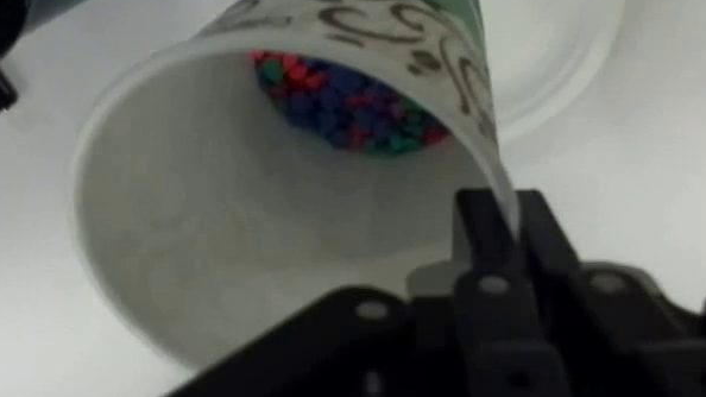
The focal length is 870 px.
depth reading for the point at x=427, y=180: 22.6 centimeters
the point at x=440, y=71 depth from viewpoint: 14.7 centimeters
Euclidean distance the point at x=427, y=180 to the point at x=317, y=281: 4.4 centimeters
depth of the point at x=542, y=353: 10.5 centimeters
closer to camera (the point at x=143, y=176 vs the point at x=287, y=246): the point at x=143, y=176
